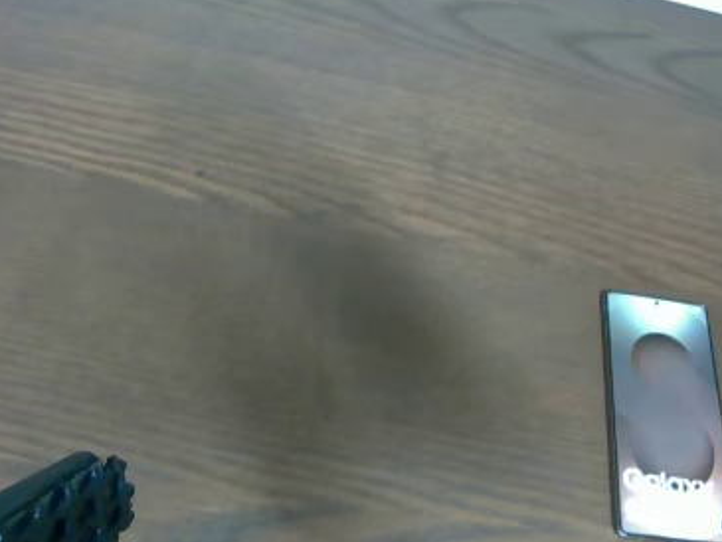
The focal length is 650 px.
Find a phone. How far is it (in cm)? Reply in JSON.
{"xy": [667, 434], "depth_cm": 40.3}
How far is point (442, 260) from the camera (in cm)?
44.0
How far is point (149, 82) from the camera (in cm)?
46.6
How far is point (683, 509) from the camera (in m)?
0.38
